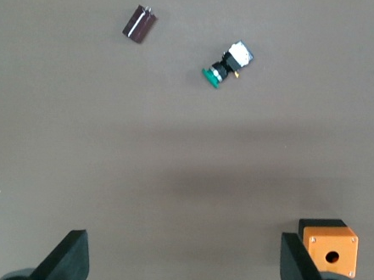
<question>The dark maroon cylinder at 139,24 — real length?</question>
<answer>At full length, the dark maroon cylinder at 139,24 measures close to 5.7 cm.</answer>
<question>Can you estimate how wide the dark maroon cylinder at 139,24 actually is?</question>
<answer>The width of the dark maroon cylinder at 139,24 is 3.4 cm.</answer>
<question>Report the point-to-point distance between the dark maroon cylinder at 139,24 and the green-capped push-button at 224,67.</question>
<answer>distance from the dark maroon cylinder at 139,24 to the green-capped push-button at 224,67 is roughly 14.7 cm</answer>
